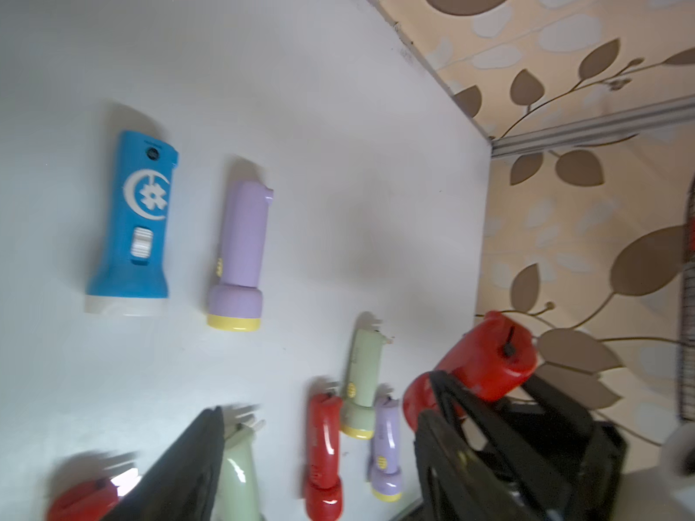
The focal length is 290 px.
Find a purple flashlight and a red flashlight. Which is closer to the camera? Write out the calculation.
Purple flashlight: pixel (235, 297), depth ≈ 23.7 cm
Red flashlight: pixel (322, 491), depth ≈ 32.2 cm
Compare the depths: 23.7 < 32.2
Closer: purple flashlight
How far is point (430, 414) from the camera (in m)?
0.088
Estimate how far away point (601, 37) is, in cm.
43.1
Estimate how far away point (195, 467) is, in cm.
7.5
